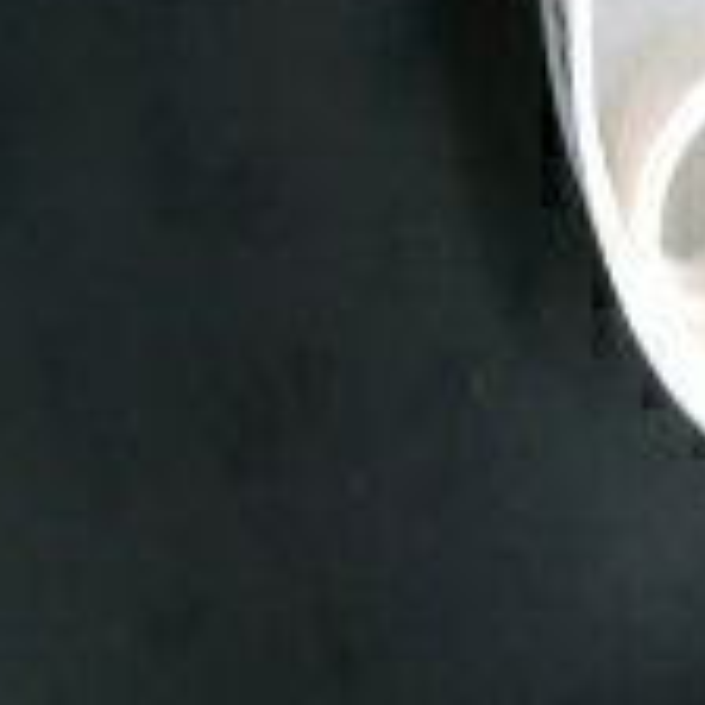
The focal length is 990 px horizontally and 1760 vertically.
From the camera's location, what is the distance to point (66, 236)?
19.1 cm

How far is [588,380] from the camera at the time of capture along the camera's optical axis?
0.648ft

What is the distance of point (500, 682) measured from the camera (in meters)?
0.214

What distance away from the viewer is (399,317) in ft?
0.639

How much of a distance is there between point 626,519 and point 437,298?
49mm

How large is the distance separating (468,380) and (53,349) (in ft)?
0.262

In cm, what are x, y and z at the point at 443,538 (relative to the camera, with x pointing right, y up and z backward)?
(1.9, -2.2, -20.6)

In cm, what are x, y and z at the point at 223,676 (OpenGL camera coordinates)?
(-2.7, -3.8, -21.3)

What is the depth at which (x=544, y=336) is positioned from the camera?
0.195 metres

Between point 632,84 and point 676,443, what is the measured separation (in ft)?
0.162

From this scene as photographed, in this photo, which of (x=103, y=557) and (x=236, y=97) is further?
(x=103, y=557)

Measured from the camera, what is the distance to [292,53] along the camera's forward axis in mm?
183

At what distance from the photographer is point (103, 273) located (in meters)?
0.193

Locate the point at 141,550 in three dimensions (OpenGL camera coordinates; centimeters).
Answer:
(-4.2, -2.3, -20.6)

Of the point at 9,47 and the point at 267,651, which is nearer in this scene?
the point at 9,47

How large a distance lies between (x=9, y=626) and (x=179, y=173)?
0.215 feet

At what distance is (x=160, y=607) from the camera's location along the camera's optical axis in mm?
209

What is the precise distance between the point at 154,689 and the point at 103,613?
14 mm

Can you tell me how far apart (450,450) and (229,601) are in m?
0.049

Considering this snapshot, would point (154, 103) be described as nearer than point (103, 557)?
Yes

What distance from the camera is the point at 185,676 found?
0.698 feet
